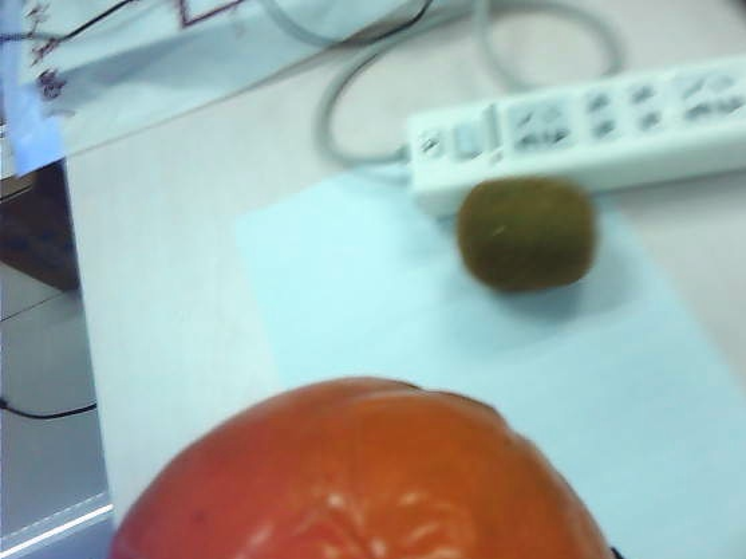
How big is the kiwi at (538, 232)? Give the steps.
Physical size ≈ 6.6 cm
Endpoints: (458, 237), (595, 230)
Size in pixels = √((595 − 458)² + (237 − 230)²) = 137 px
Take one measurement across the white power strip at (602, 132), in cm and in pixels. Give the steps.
Physical size ≈ 5.8 cm
Endpoints: (594, 82), (611, 188)
Size in pixels = √((611 − 594)² + (188 − 82)²) = 107 px
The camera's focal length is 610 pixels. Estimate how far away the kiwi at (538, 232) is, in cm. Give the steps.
Depth = focal length × physical size / size in pixels = 610 × 6.6 / 137 = 29.4 cm
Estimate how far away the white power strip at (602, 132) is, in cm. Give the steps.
Depth = focal length × physical size / size in pixels = 610 × 5.8 / 107 = 33.1 cm
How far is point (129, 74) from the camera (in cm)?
44.8
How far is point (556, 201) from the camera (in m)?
0.291
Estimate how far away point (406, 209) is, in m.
0.365
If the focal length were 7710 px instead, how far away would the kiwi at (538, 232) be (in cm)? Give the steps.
Depth = focal length × physical size / size in pixels = 7710 × 6.6 / 137 = 371.4 cm
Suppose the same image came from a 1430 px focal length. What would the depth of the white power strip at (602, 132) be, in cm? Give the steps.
Depth = focal length × physical size / size in pixels = 1430 × 5.8 / 107 = 77.5 cm
